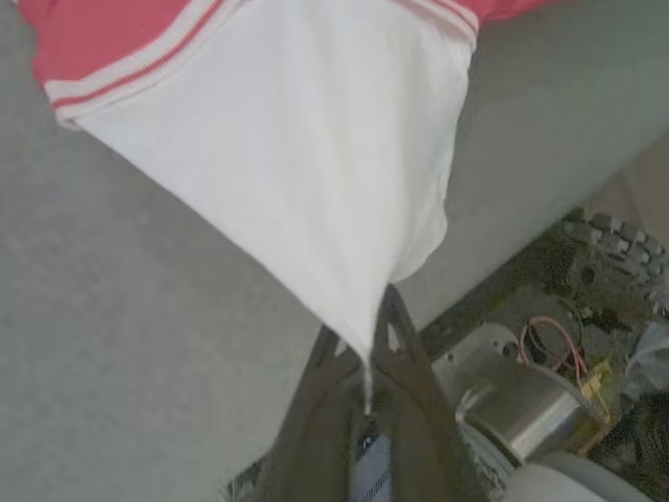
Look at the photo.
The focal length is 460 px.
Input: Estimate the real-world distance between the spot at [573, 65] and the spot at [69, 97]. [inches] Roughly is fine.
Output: 11 in
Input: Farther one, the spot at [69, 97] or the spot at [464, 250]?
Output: the spot at [464, 250]
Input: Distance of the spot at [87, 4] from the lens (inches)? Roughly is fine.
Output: 6 in
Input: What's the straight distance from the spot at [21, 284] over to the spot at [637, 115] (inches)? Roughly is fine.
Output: 16 in
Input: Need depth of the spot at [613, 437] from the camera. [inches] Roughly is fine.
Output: 14 in
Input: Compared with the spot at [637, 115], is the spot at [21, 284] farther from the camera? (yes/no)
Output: no
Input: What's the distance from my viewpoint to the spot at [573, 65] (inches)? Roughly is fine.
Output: 11 in
